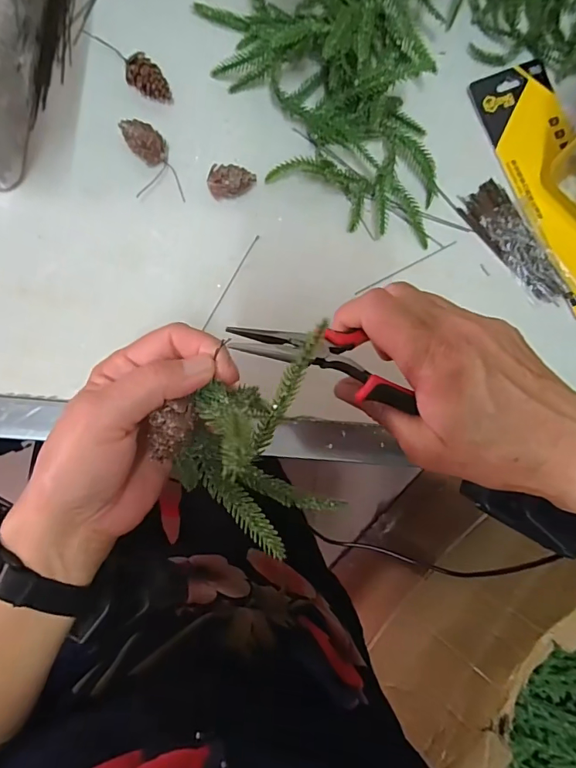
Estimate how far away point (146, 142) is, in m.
0.33
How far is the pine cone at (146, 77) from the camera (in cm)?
34.1
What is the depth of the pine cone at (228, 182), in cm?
34.3
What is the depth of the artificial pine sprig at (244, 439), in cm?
23.3
